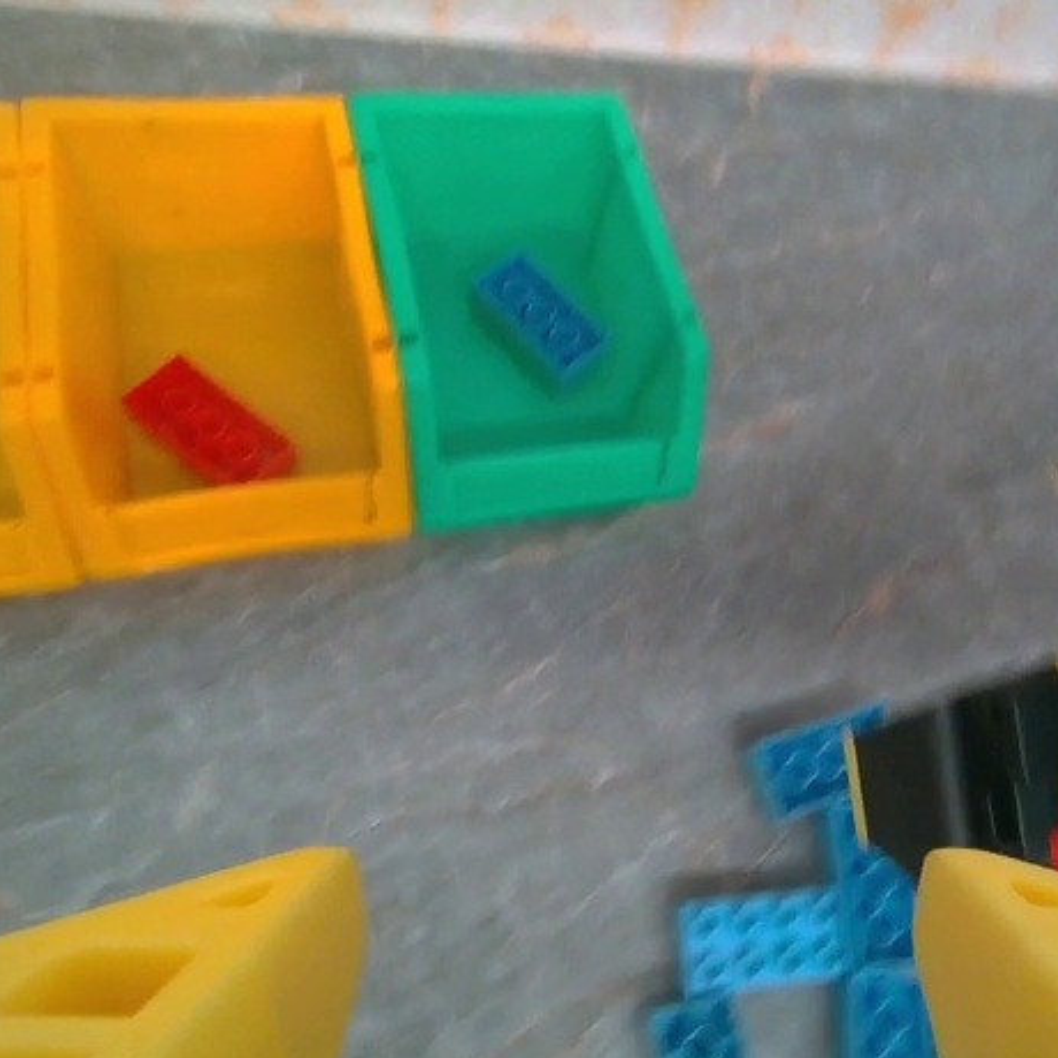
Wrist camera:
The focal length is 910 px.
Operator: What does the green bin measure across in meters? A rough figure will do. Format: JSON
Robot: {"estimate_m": 0.12}
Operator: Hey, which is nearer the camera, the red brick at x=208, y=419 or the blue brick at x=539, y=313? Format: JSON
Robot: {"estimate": "red brick"}
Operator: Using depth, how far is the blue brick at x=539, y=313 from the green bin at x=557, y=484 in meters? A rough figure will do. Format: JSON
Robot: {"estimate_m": 0.10}
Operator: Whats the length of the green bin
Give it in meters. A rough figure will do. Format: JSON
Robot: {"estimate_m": 0.19}
